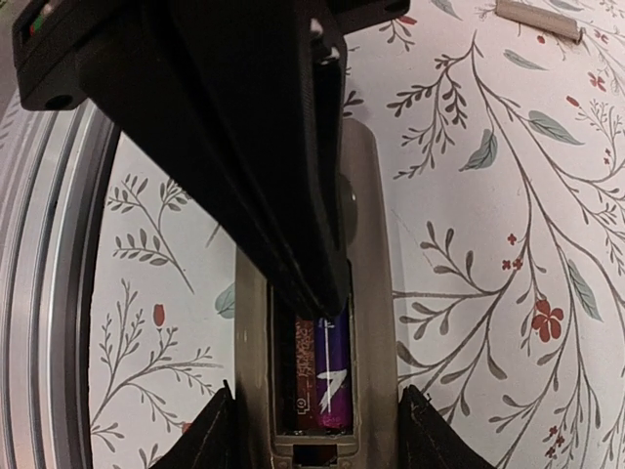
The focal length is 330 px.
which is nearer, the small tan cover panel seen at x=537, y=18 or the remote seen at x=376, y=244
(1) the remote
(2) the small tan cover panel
(1)
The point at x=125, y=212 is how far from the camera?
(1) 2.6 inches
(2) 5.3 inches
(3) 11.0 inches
(2)
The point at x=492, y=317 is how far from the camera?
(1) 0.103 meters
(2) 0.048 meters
(1)
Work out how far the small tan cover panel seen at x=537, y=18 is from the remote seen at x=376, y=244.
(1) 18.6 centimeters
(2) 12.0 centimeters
(1)
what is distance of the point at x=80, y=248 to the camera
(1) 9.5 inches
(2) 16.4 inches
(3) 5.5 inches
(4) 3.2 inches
(3)
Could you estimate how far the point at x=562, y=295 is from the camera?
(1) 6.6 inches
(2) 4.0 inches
(2)
